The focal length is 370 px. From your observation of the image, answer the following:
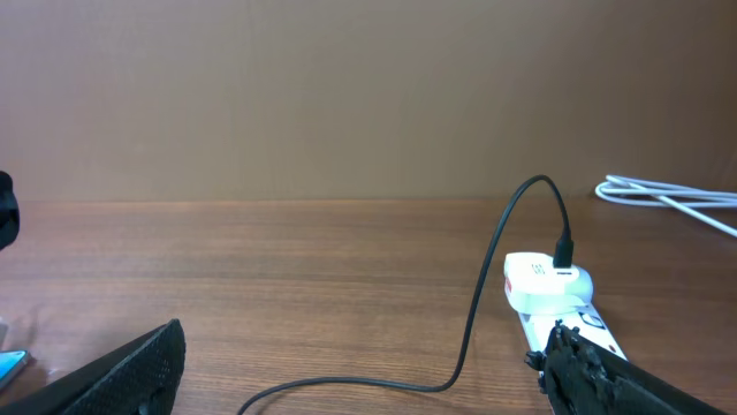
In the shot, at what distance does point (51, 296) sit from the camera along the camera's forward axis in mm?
434

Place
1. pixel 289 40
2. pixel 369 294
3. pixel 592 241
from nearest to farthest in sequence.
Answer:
1. pixel 369 294
2. pixel 592 241
3. pixel 289 40

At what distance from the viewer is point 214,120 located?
1.992ft

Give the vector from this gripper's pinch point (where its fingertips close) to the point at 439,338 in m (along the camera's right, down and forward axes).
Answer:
(0.068, 0.086, 0.246)

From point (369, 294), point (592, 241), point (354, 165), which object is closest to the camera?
point (369, 294)

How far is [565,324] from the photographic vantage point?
11.95 inches

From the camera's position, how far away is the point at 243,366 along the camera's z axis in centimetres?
32.4

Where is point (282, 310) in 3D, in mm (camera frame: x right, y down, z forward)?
(-85, 108, 387)

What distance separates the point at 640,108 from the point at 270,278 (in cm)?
56.5

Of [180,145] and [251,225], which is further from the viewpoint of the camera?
[180,145]

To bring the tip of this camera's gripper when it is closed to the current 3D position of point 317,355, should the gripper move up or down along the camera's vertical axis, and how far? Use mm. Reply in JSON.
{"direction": "down", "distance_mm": 98}

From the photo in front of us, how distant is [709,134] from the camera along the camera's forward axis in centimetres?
53.7

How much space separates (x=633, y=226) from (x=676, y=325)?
197 mm

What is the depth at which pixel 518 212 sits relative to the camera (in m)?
0.556

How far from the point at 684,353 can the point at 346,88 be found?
1.616 feet

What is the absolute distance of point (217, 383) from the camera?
1.015ft

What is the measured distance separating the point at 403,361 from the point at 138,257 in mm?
392

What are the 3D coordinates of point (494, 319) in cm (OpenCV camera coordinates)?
(12.4, 10.9, 35.6)

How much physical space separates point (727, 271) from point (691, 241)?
64 mm

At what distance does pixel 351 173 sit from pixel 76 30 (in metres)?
0.476

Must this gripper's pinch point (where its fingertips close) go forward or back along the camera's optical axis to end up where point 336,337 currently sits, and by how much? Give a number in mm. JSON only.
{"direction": "forward", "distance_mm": 254}

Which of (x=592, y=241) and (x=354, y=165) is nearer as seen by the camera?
(x=592, y=241)

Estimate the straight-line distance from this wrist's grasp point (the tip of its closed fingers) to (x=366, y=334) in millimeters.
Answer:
268

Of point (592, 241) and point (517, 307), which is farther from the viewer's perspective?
point (592, 241)

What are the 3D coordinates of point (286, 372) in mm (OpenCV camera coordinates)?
(-67, 141, 315)

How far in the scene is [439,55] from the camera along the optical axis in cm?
53.1

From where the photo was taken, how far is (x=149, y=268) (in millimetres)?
478
